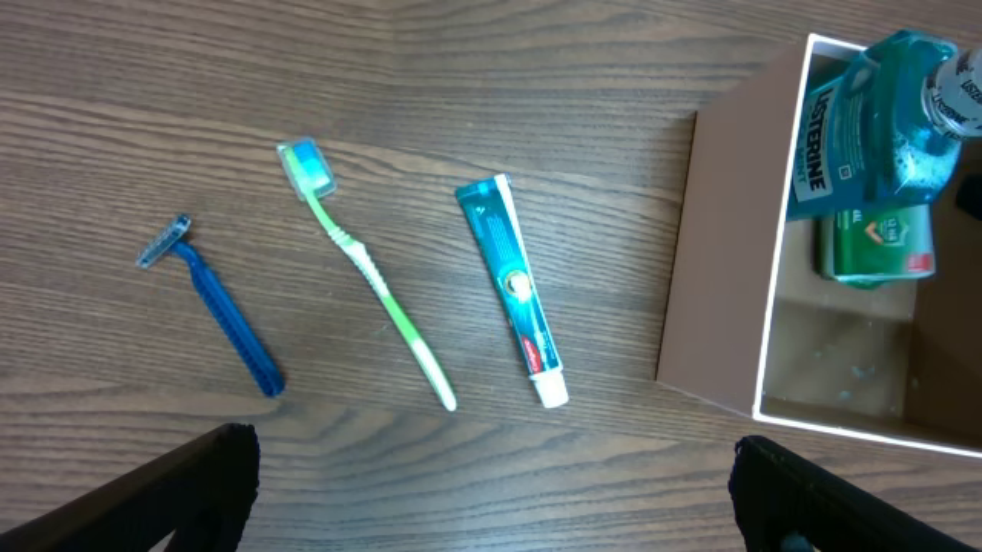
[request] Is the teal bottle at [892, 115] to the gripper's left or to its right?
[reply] Right.
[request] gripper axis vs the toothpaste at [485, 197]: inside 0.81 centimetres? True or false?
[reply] False.
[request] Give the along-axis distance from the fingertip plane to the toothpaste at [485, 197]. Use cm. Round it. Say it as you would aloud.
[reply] Twenty-three centimetres.
